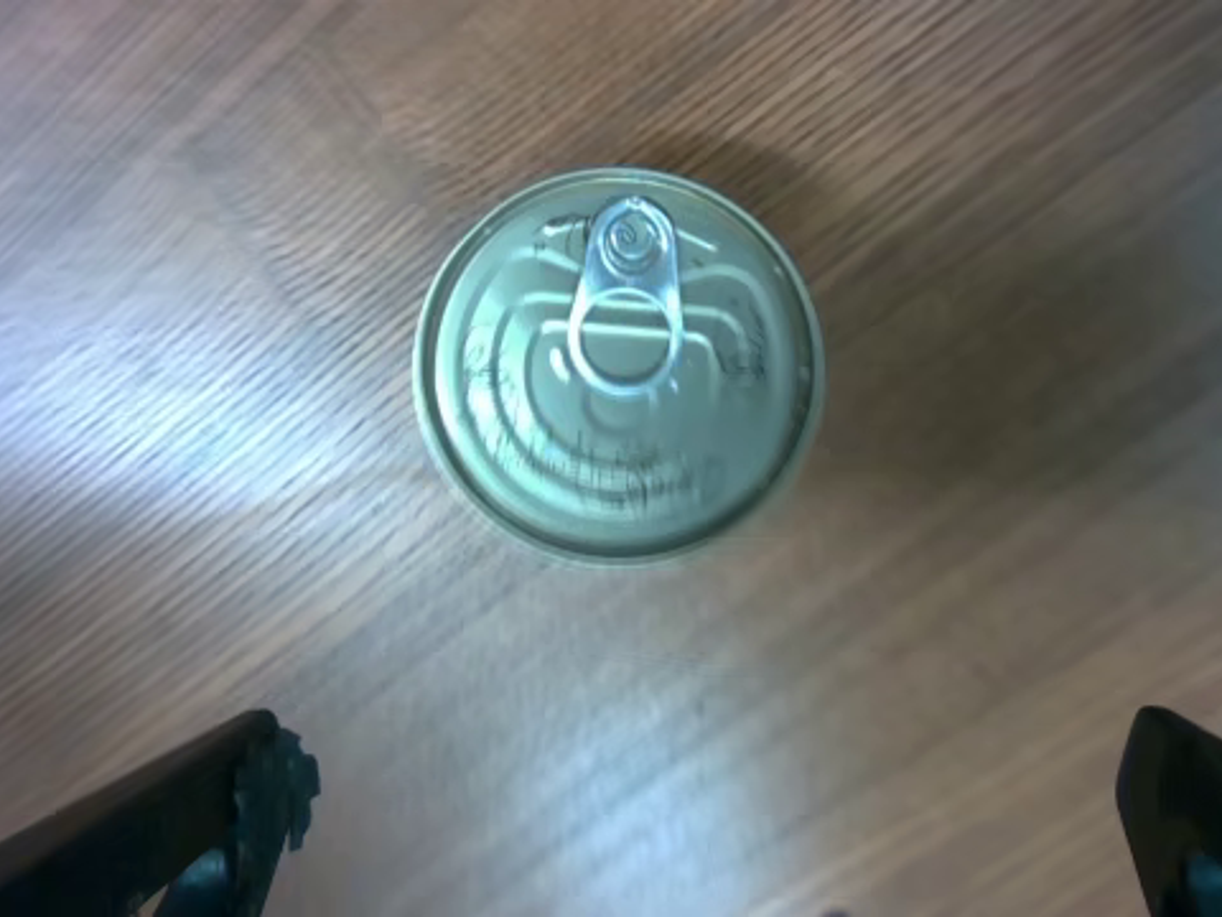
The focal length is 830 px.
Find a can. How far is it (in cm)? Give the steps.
Position in the image: (619, 365)
Opposite edges: (477, 224), (758, 505)
Apparent size = sqrt((758 - 477)^2 + (505 - 224)^2) = 397 px
Real size ≈ 7.5 cm
Depth = focal length * real size / apparent size = 830 * 7.5 / 397 = 15.7 cm
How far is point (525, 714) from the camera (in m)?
0.208
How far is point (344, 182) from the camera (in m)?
0.169
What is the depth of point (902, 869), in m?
0.234
